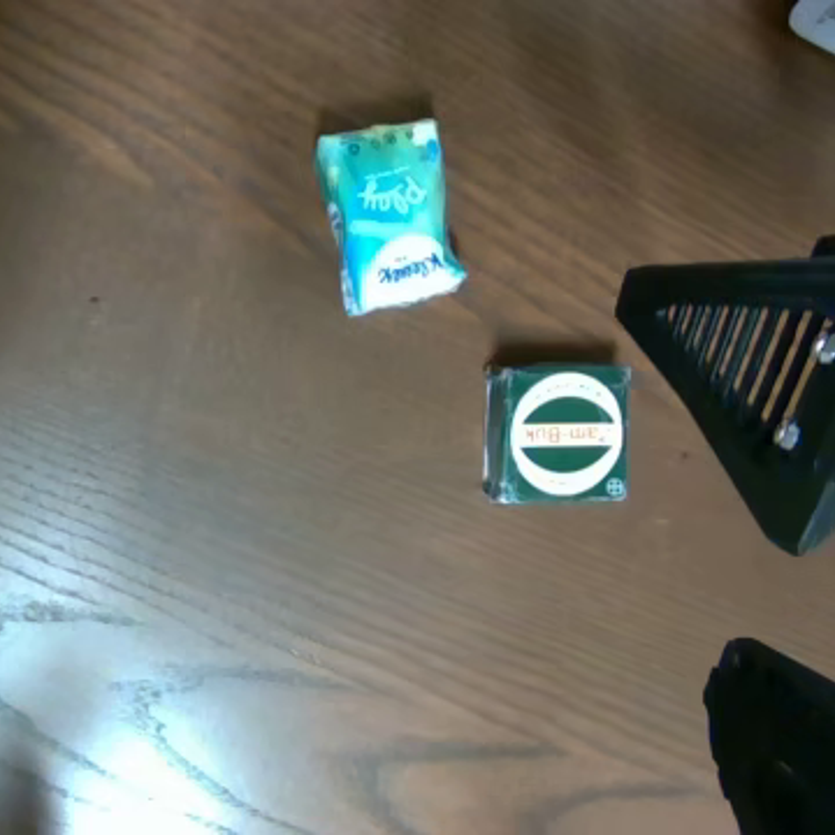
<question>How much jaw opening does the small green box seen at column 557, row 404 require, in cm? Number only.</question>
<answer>6.6</answer>
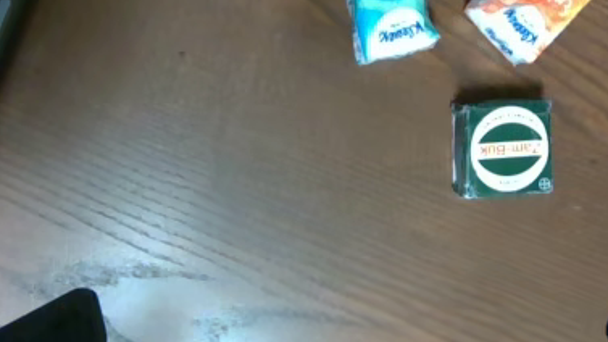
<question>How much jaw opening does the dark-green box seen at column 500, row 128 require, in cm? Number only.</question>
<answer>6.5</answer>
